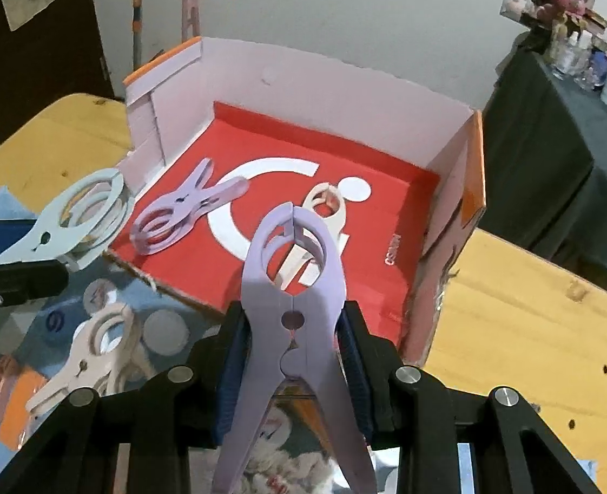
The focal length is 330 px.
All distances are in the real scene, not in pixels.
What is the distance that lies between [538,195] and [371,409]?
0.655 meters

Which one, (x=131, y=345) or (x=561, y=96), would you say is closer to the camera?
(x=131, y=345)

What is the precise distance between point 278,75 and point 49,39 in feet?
4.845

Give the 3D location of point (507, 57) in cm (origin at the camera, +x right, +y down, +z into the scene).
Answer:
(65.6, -58.5, 79.1)

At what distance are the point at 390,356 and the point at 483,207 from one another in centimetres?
11.5

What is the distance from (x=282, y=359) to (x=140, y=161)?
0.259m

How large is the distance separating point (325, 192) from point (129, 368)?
0.686 feet

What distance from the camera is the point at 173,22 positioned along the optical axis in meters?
1.078

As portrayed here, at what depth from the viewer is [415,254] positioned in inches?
10.92

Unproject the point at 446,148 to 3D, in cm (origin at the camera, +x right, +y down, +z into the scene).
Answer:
(13.1, -8.8, 27.7)

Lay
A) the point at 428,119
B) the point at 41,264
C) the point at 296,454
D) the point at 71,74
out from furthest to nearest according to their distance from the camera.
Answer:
1. the point at 71,74
2. the point at 428,119
3. the point at 296,454
4. the point at 41,264

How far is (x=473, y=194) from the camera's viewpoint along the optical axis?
0.184 m

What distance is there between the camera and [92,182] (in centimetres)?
14.8

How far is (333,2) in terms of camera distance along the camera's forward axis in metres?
0.873

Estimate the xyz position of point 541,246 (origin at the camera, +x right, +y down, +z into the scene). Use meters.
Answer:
(0.419, 0.006, 0.481)

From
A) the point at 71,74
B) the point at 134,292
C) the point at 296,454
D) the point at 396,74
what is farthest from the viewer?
the point at 71,74

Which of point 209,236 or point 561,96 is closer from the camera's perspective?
point 209,236

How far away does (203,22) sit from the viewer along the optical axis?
1.053m

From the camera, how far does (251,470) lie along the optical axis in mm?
156

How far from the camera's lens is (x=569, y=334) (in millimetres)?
247

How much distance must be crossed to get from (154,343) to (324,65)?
26.4 cm

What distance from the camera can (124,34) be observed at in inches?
46.31
